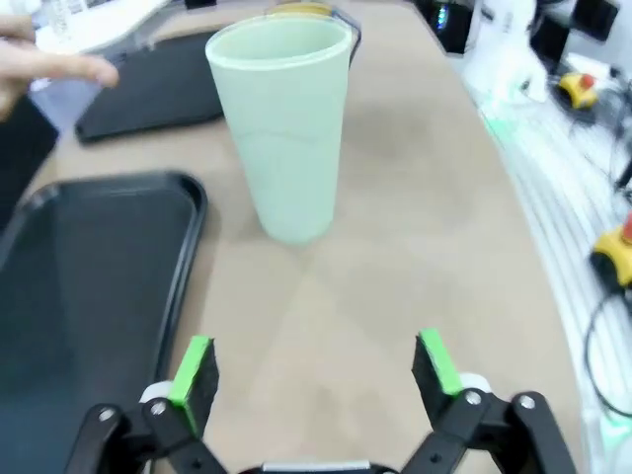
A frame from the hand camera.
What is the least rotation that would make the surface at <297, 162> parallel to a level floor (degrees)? 87°
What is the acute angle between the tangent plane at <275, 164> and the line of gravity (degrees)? 3°
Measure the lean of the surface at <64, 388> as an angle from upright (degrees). 89°
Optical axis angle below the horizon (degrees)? 52°
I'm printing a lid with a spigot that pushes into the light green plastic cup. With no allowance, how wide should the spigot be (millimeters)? 81 mm
